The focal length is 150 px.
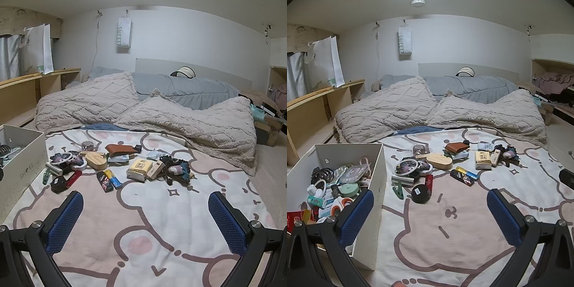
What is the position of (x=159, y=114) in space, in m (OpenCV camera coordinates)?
(0.076, -0.136, 0.692)

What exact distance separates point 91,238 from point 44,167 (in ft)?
1.031

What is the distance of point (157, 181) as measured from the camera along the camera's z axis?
409 millimetres

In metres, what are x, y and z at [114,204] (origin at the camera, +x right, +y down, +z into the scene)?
(-0.069, 0.144, 0.324)

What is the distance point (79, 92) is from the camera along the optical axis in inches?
31.88

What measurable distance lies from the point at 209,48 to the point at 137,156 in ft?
4.050

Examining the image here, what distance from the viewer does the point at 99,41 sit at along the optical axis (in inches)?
44.51

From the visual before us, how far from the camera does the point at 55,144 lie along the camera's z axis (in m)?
0.541

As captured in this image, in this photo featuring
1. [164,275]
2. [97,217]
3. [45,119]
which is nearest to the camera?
[164,275]

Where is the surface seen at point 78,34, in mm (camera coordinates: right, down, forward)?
(-656, -1104, 1091)

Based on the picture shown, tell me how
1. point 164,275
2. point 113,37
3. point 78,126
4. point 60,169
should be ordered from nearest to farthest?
point 164,275
point 60,169
point 78,126
point 113,37

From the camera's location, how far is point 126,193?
36.1 centimetres

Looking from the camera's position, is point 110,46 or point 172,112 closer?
point 172,112

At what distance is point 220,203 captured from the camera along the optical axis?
0.085 m

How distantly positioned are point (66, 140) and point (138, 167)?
1.221 ft

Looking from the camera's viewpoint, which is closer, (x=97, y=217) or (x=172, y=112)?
(x=97, y=217)

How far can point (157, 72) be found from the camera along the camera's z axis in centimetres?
122.0

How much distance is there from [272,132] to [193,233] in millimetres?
833

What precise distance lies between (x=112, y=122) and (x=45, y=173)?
1.374 feet

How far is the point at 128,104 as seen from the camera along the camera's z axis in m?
0.866

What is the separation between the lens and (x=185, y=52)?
43.84 inches

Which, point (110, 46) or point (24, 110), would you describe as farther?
point (110, 46)

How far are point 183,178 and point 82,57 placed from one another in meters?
1.452
